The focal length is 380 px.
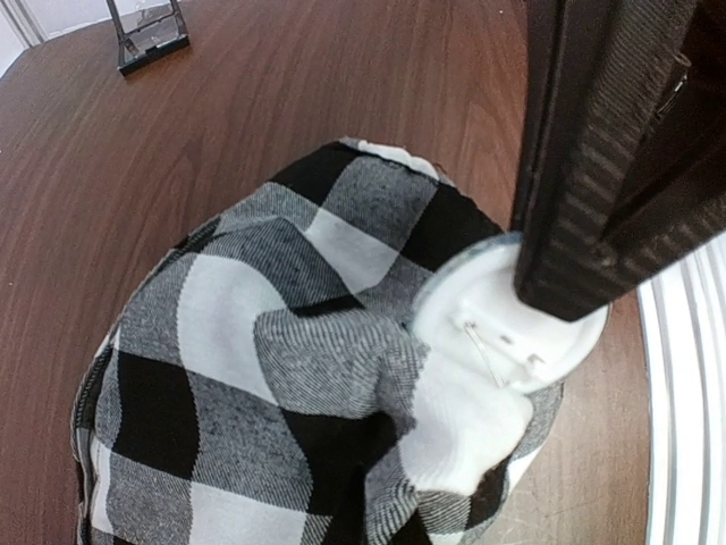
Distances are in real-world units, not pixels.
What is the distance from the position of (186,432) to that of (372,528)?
6.9cm

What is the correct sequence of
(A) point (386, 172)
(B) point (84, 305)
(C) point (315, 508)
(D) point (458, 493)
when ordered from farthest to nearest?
(B) point (84, 305), (A) point (386, 172), (C) point (315, 508), (D) point (458, 493)

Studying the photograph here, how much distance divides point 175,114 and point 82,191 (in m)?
0.09

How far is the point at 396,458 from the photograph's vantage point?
7.3 cm

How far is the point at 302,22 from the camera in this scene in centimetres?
28.1

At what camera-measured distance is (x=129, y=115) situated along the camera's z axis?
0.24m

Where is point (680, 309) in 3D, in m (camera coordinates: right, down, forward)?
(0.185, 0.015, 0.179)

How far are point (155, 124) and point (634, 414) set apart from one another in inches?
13.99

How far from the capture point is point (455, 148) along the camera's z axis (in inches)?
8.64

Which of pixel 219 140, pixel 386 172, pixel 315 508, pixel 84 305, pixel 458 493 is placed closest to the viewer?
pixel 458 493

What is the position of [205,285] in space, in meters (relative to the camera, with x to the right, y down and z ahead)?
(-0.052, 0.000, 0.111)

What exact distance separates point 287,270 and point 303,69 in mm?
203

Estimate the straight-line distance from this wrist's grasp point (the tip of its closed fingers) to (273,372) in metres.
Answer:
0.04

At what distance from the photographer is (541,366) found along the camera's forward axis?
0.07m

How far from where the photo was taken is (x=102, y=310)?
0.586 feet

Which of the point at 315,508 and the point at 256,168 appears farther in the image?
the point at 256,168

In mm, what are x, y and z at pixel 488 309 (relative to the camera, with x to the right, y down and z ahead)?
(21, 5, 69)

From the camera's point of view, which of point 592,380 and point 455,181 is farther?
point 455,181

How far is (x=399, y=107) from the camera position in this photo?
0.766ft

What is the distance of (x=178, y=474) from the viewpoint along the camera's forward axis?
0.10 metres

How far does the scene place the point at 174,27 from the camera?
0.909 feet

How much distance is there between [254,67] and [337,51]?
0.07 m

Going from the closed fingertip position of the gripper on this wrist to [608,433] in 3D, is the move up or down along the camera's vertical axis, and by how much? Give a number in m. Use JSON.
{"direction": "down", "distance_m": 0.021}

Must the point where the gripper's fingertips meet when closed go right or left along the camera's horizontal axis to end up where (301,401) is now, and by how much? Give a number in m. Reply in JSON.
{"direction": "left", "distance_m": 0.020}

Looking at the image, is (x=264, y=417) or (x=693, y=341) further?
(x=693, y=341)

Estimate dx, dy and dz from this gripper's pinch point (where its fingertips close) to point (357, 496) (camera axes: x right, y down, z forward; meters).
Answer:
(-0.004, -0.007, -0.018)

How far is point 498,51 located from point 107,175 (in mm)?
316
